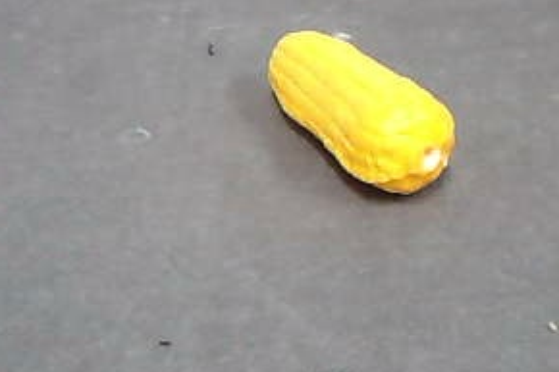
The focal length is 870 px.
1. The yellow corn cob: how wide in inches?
The yellow corn cob measures 1.8 inches across.
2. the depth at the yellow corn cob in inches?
From the viewpoint of this photo, the yellow corn cob is 14.2 inches away.
